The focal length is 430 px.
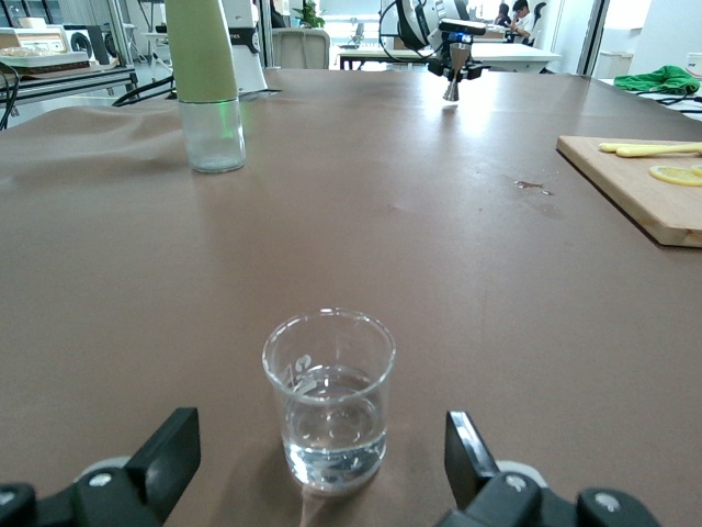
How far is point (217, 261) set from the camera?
33.2 centimetres

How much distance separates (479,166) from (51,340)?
0.49 meters

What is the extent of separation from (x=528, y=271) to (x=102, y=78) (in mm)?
1873

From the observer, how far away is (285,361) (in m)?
0.22

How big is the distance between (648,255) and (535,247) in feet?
0.30

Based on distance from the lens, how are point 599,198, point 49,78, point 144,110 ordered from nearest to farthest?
point 599,198, point 144,110, point 49,78

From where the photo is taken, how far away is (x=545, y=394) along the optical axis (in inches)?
8.48

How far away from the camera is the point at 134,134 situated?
0.68 meters

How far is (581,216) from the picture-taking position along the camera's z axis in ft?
1.36

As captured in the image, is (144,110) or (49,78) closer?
(144,110)

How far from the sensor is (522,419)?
20.2 cm

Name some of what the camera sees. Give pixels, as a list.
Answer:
- small clear glass [329,394]

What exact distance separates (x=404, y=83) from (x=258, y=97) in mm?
455

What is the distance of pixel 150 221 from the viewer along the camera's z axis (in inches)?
15.64

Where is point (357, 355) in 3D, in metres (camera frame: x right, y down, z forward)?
(0.002, 0.050, 0.236)

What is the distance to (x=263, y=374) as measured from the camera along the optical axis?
22.8 cm

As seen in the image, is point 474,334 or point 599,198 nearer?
point 474,334

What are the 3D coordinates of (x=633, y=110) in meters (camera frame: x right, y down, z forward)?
(0.605, -0.335, 0.909)
